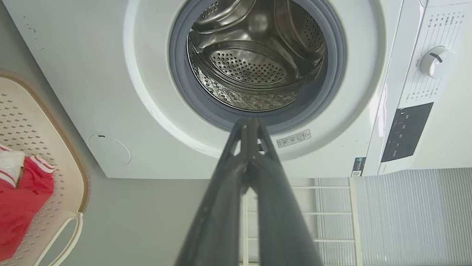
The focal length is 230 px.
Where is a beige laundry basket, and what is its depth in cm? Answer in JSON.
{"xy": [1, 113], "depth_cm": 37.0}
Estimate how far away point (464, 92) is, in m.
0.518
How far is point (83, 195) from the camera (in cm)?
44.2
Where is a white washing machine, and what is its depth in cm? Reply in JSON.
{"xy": [110, 14], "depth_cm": 40.6}
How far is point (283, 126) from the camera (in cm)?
54.3
